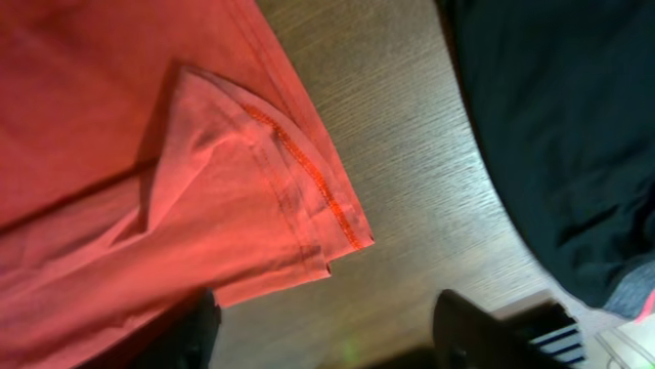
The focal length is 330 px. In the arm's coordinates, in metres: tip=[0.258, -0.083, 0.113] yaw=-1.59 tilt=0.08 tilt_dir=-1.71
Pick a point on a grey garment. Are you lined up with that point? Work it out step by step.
Grey garment: pixel (626, 301)
Going straight down, the gripper lands at: (309, 154)
Gap right in the image ~ 0.249 m
Gap up in the image ~ -0.123 m
Image right, in the arm's axes = (cos(yaw), sin(yaw)) = (cos(-1.59), sin(-1.59)) = (-0.019, -1.000)
Image up, in the arm's axes = (-sin(yaw), cos(yaw)) = (1.000, -0.019)
Move = gap right * image right + gap up * image up = 0.249 * (-0.019, -1.000) + (-0.123) * (1.000, -0.019) = (-0.128, -0.247) m
Goal = tip + move = (0.258, -0.083) + (-0.128, -0.247) = (0.130, -0.330) m
Length of the move = sqrt((-0.128)**2 + (-0.247)**2) = 0.278 m
Lined up (within 0.02 m)? 0.278 >= 0.02, so no
